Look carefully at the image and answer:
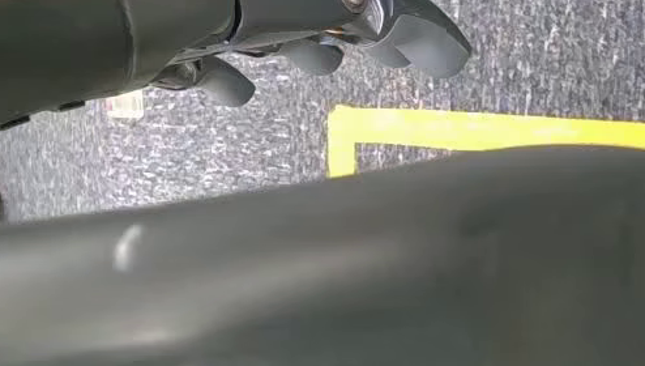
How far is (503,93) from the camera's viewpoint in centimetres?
62.4

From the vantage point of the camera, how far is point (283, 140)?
0.840 metres

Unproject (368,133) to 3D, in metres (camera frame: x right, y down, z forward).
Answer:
(0.061, -0.065, 0.743)

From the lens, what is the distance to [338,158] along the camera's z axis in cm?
78.0

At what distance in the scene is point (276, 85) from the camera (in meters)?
0.832

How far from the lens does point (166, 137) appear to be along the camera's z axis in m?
1.020

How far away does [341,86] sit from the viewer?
2.494ft

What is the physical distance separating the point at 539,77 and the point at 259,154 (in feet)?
1.438

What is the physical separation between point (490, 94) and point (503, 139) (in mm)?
52

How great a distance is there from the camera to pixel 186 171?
3.279 ft

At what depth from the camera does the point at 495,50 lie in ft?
2.042

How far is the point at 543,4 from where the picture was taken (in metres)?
0.583

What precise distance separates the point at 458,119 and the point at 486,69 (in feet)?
0.211

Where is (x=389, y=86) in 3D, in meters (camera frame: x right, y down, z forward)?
(0.085, -0.122, 0.714)

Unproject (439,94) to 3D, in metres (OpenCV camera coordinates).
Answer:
(0.139, -0.105, 0.672)

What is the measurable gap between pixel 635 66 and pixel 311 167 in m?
0.430
